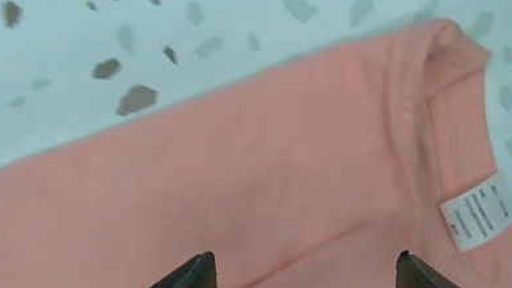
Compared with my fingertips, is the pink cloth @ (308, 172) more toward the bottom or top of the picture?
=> Top.
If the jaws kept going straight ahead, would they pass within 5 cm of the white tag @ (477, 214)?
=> No.
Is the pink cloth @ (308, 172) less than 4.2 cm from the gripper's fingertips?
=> No.
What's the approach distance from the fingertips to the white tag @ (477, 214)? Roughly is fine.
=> 7 cm.
